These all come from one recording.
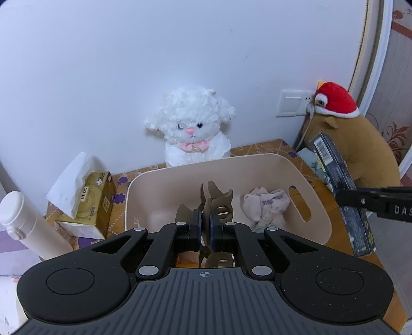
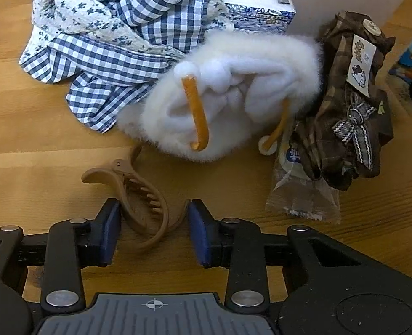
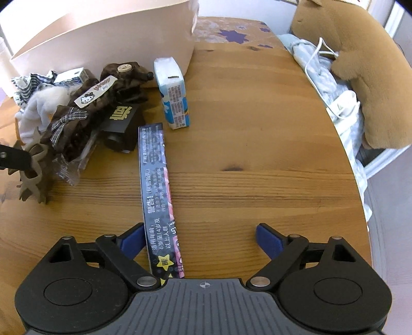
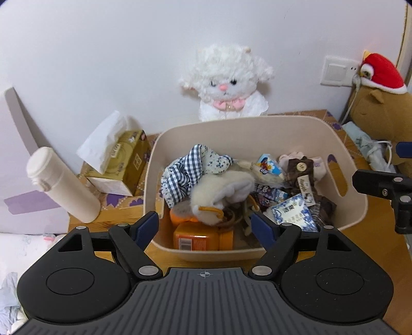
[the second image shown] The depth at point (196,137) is 14.3 cm.
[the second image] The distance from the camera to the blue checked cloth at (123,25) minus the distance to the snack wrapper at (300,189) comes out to -3.9 cm.
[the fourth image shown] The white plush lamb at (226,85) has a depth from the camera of 29.3 cm.
